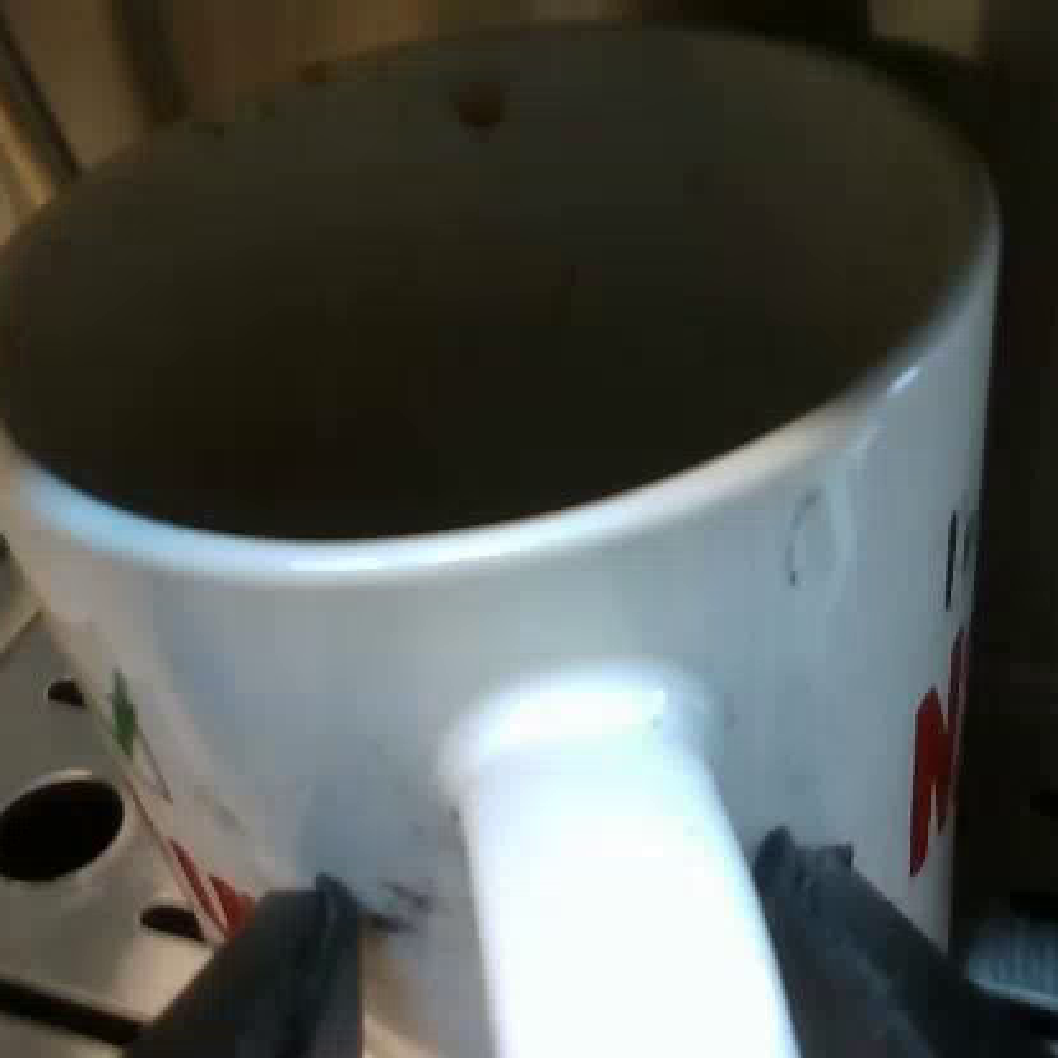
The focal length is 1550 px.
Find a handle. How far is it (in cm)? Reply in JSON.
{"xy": [641, 1026], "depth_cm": 9.5}
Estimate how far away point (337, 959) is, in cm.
11.5
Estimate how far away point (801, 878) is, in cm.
11.2
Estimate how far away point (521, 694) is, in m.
0.111
